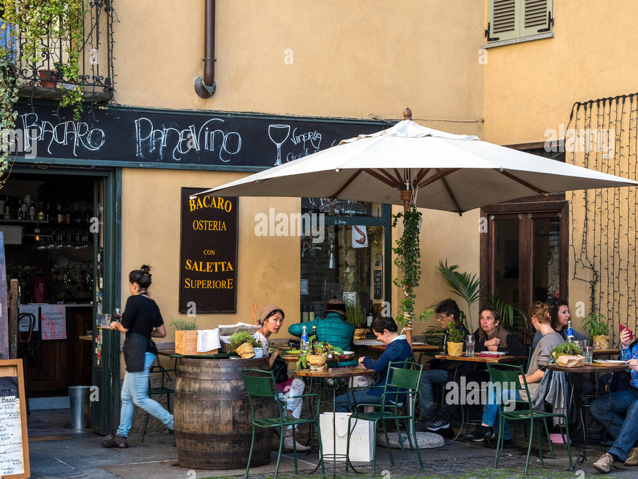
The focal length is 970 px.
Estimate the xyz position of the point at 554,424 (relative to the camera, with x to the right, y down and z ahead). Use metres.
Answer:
(2.06, 1.62, 8.59)

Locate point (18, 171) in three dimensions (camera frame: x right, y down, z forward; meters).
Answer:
(-2.77, -0.63, 8.92)

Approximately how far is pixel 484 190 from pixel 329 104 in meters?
2.07

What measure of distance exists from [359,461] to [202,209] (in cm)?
312

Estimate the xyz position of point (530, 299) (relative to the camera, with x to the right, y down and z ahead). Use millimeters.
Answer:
(2274, 648, 10533)

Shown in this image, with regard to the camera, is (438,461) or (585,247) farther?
(585,247)

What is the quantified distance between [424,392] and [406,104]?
3291mm

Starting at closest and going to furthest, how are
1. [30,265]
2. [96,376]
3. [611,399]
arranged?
[611,399] < [96,376] < [30,265]

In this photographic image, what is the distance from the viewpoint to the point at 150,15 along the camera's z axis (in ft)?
31.2

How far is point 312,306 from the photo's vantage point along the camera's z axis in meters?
10.3

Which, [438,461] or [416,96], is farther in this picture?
[416,96]

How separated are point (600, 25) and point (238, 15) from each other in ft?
12.0

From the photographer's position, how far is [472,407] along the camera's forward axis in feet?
31.1

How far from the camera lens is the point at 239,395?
755cm

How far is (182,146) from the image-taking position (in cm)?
957

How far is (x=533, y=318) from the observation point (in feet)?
28.6

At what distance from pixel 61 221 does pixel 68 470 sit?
5.50 metres

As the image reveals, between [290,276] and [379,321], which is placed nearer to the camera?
[379,321]

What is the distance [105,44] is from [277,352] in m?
3.42

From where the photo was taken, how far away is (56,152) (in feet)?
29.5

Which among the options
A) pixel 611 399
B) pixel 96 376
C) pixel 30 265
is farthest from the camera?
pixel 30 265

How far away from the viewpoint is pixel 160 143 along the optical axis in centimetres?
947

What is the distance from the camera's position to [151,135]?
31.0 feet
